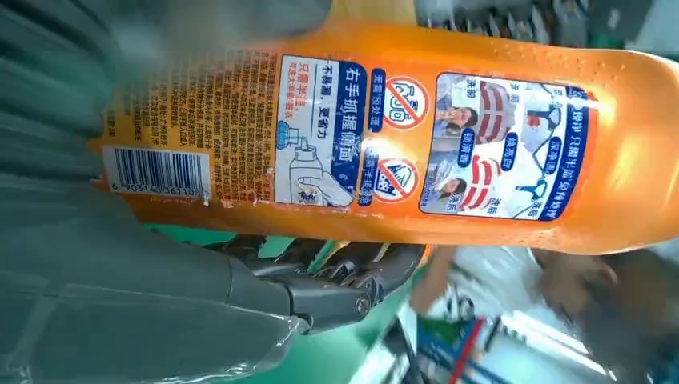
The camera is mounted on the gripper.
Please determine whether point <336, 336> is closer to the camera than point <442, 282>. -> Yes
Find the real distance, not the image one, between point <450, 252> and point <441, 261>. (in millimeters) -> 37 mm
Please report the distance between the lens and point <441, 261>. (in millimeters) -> 962 mm
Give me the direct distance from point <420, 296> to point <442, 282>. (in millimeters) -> 71 mm
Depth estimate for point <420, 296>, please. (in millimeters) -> 955 mm
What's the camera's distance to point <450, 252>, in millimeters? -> 971 mm
